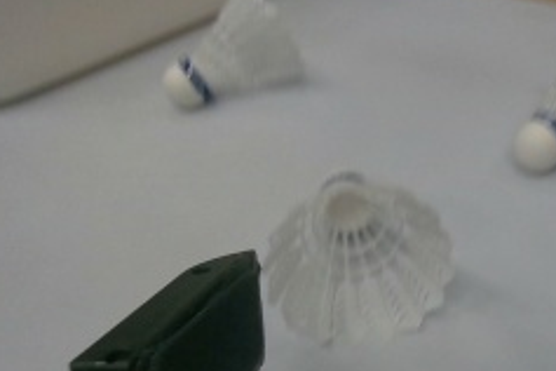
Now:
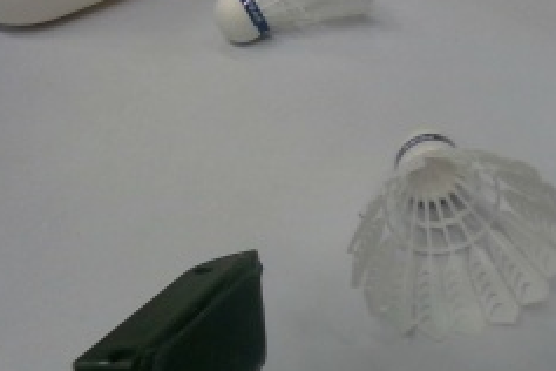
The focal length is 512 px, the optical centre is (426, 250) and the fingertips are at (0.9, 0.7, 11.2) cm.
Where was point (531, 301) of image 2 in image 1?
[430, 308]
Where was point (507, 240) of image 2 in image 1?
[411, 259]
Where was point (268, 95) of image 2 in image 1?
[211, 152]
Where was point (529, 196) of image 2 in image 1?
[419, 217]
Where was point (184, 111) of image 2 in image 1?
[135, 171]
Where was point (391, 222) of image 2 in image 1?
[310, 250]
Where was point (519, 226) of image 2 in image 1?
[418, 245]
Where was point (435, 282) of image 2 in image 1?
[351, 301]
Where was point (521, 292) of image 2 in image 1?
[424, 302]
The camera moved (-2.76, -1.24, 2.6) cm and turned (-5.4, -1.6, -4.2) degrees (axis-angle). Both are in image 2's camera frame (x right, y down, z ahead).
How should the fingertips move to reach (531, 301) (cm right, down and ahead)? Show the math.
Match in image 1: (430, 308)
Lens distortion: small
With the camera's turn undone = (430, 308) rotated by (5.4, 1.6, 4.2) degrees = (442, 260)
Shift in x = 442 - 531 = -89 px
Pixels from centre = 442 - 426 = 16 px
Depth = (focal length * move right - pixels from centre * move ahead) / shift = (512 * (-2.76) - 16 * 2.6) / (-89) = (-1413.12 - 41.6) / (-89) = -1454.72 / (-89) = 16.3 cm
Right of the camera = (x - centre x) * depth / focal length = (531 - 426) * 16.3 / 512 = 3.3 cm
Down from the camera = (y - centre y) * depth / focal length = (301 - 250) * 16.3 / 512 = 1.6 cm
From the fingertips = (right, down, depth) - fingertips = (3.3, 1.6, 16.3) - (0.9, 0.7, 11.2) = (2.4, 0.9, 5.1) cm
Would closing now pinch that exact spot? no
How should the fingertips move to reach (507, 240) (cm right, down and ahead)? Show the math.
Match in image 1: (411, 259)
Lens distortion: small
With the camera's turn undone = (411, 259) rotated by (5.4, 1.6, 4.2) degrees = (426, 210)
Shift in x = 426 - 507 = -81 px
Pixels from centre = 426 - 426 = 0 px
Depth = (focal length * move right - pixels from centre * move ahead) / shift = (512 * (-2.76) - 0 * 2.6) / (-81) = (-1413.12 - 0) / (-81) = -1413.12 / (-81) = 17.4 cm
Right of the camera = (x - centre x) * depth / focal length = (507 - 426) * 17.4 / 512 = 2.8 cm
Down from the camera = (y - centre y) * depth / focal length = (240 - 250) * 17.4 / 512 = -0.3 cm
From the fingertips = (right, down, depth) - fingertips = (2.8, -0.3, 17.4) - (0.9, 0.7, 11.2) = (1.9, -1.0, 6.2) cm
Would closing now pinch that exact spot? no
